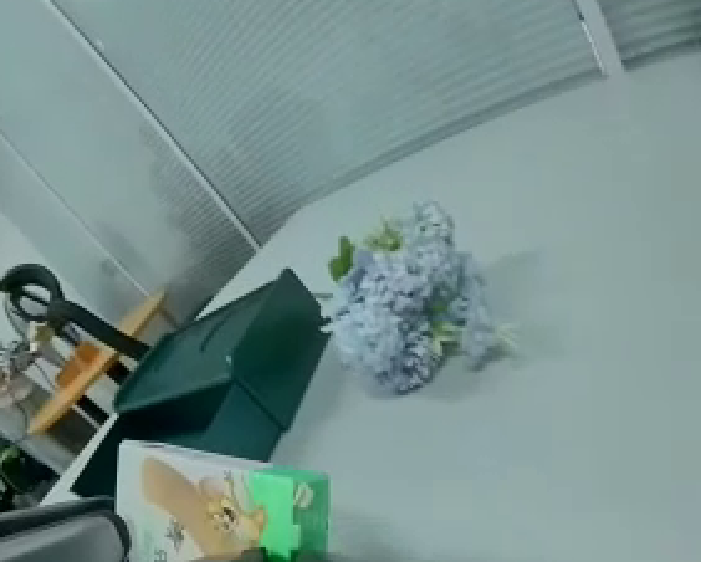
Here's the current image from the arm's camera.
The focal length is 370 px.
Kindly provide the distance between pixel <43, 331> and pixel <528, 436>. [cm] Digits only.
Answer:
235.4
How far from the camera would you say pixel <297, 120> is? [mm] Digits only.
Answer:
999
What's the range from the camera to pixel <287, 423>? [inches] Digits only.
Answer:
11.6
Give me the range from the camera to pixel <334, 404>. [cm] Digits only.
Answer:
29.4
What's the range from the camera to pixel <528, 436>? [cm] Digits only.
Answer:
18.7
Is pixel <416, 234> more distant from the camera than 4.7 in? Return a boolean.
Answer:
True
